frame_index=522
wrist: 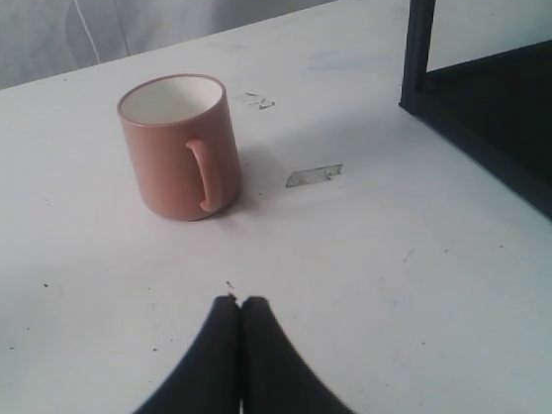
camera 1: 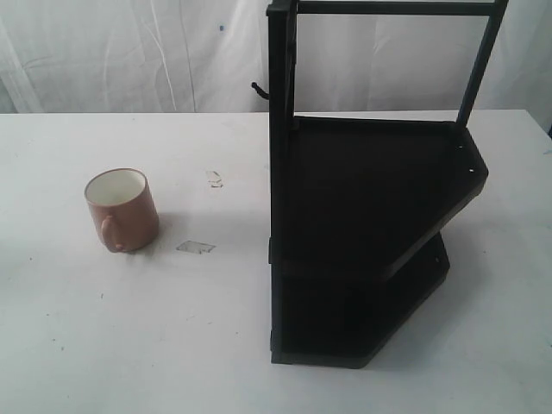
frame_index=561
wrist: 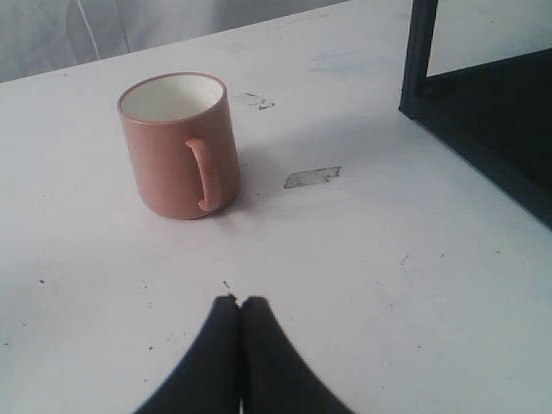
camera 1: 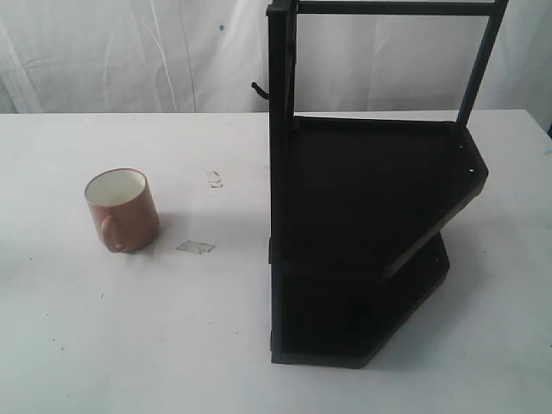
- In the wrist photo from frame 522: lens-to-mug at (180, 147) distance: 335 mm
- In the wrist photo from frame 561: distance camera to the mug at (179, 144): 334 mm
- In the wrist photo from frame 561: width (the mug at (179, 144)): 80 mm
